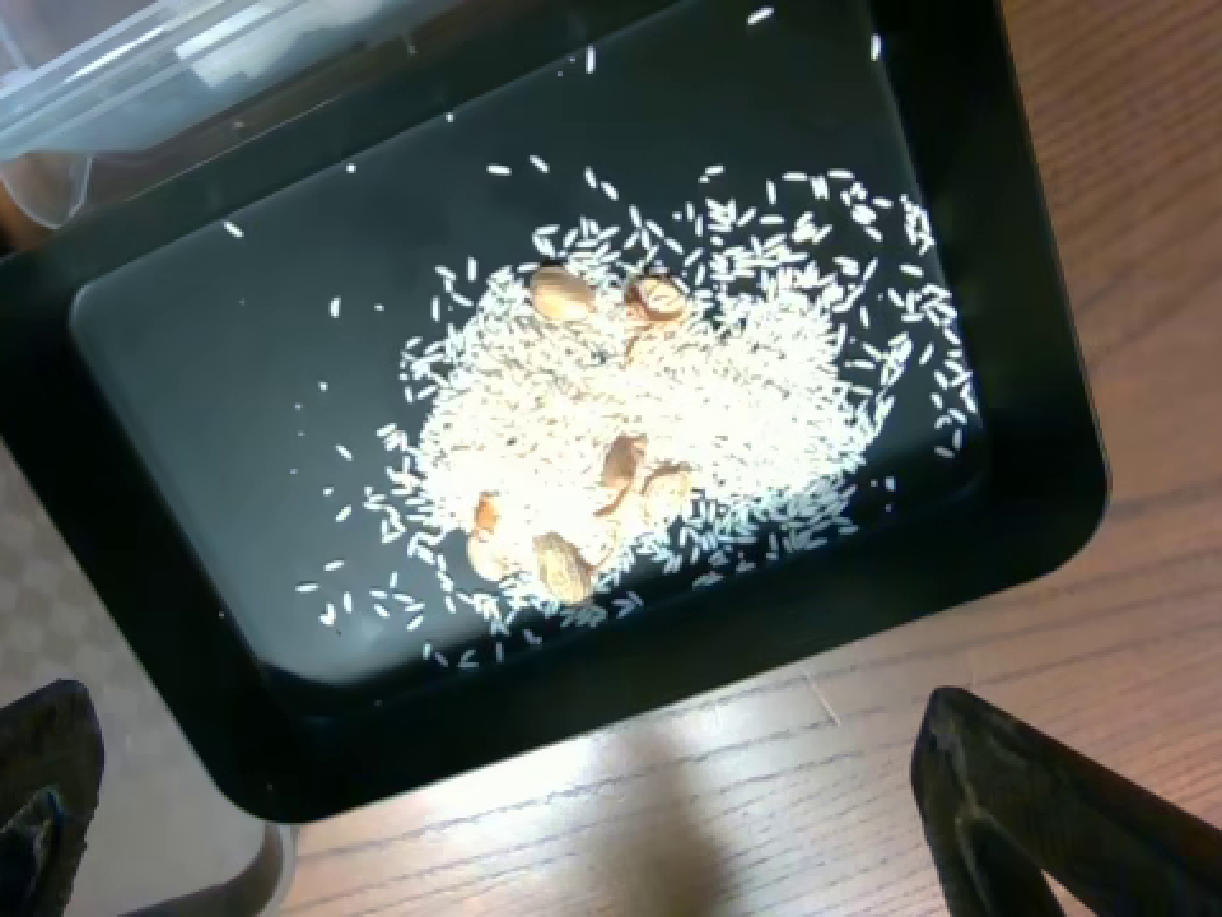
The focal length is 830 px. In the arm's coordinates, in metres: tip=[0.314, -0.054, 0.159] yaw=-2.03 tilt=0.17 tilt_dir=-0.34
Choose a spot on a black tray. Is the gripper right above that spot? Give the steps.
Black tray: pixel (138, 370)
Going straight down, the gripper lands at: (510, 430)
Offset right in the image ≈ -0.116 m
Offset up in the image ≈ 0.018 m
Image right, in the arm's axes = (cos(yaw), sin(yaw)) = (cos(-2.03), sin(-2.03)) = (-0.443, -0.896)
Image up, in the arm's axes = (-sin(yaw), cos(yaw)) = (0.896, -0.443)
Move = offset right · image right + offset up · image up = -0.116 · (-0.443, -0.896) + 0.018 · (0.896, -0.443) = (0.068, 0.096) m
Target = tip + move = (0.314, -0.054) + (0.068, 0.096) = (0.382, 0.042) m
Length of the move = √(0.068² + 0.096²) = 0.118 m
Lined up (within 0.02 m)? 0.118 ≥ 0.02, so no
